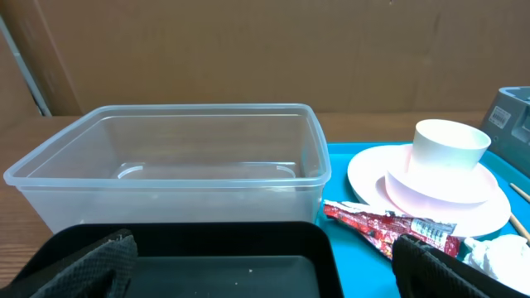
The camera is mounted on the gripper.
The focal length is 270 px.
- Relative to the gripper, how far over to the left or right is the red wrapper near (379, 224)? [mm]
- 120 mm right
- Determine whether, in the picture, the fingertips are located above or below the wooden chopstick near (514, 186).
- below
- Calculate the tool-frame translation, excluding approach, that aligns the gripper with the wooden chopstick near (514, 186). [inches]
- 13.4 in right, 5.2 in down
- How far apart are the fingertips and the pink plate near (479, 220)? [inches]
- 11.9 in
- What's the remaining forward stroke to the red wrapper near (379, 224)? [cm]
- 14.8 cm
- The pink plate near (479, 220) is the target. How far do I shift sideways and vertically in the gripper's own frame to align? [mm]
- 229 mm right, 122 mm down
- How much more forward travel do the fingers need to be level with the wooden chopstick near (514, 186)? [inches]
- 9.2 in
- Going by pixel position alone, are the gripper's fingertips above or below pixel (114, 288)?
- above
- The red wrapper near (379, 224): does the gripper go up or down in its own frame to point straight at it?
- down
